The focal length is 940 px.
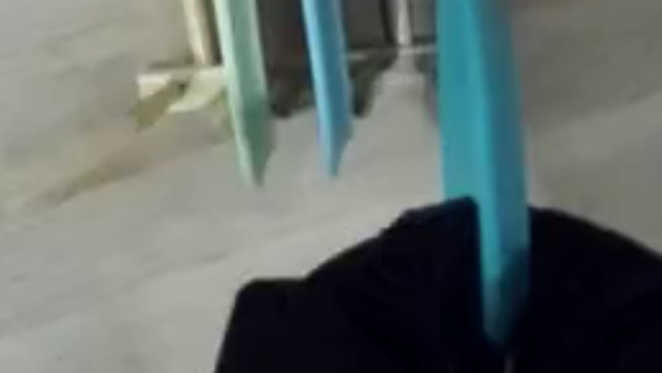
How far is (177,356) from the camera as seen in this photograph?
16.69 inches

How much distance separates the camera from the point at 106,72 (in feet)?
1.28

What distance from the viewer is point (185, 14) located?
0.38 m

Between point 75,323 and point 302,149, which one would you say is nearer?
point 302,149

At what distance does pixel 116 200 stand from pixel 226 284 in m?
0.06

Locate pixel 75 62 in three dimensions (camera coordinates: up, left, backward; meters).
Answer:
(0.049, 0.098, -0.389)

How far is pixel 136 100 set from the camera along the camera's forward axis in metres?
0.39

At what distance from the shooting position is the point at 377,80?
371mm

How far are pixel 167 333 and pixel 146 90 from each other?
110mm

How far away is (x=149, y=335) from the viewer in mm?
422

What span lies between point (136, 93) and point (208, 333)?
0.353ft

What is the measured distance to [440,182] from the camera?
388 mm

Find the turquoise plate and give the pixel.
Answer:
(476, 123)

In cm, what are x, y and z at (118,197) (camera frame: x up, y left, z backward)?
(-0.4, 8.5, -40.4)

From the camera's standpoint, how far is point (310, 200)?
0.40 meters

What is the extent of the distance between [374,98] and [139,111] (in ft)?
0.29
